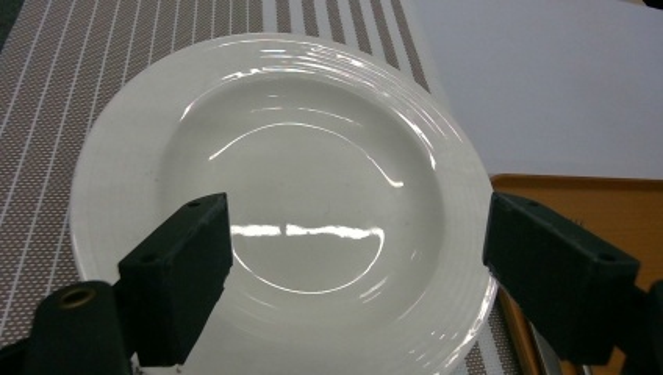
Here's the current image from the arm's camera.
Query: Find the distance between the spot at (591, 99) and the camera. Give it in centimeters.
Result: 34.8 cm
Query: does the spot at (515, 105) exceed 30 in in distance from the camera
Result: No
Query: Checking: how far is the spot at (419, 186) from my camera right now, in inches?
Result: 8.3 in
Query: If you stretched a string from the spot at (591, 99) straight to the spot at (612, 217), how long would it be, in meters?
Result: 0.149 m
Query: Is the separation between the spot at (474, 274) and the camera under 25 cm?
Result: Yes
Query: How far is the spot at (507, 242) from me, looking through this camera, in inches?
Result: 3.5 in
